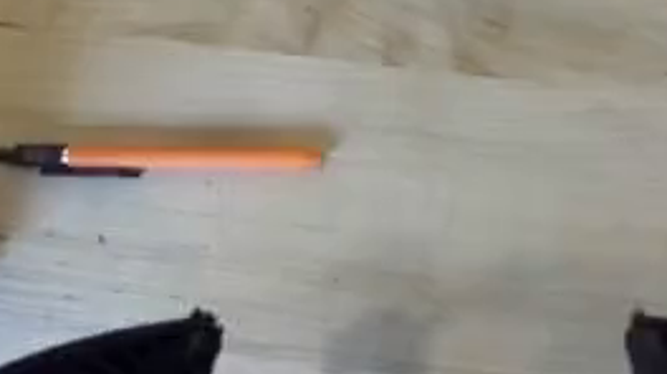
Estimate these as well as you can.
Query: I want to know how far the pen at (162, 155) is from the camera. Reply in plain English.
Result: The camera is 42.0 centimeters from the pen at (162, 155).
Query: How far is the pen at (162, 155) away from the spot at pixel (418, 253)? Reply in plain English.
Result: Around 12.1 centimeters, point to point.
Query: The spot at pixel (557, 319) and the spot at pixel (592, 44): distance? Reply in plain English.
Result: I'd say 12.6 centimeters.
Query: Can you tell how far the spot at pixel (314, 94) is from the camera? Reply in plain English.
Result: Around 42.5 centimeters.
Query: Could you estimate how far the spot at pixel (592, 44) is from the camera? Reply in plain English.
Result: The depth is 41.5 centimeters.
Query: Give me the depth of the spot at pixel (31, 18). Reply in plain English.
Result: 44.5 centimeters, roughly.
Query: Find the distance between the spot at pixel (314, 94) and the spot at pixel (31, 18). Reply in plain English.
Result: approx 13.6 centimeters
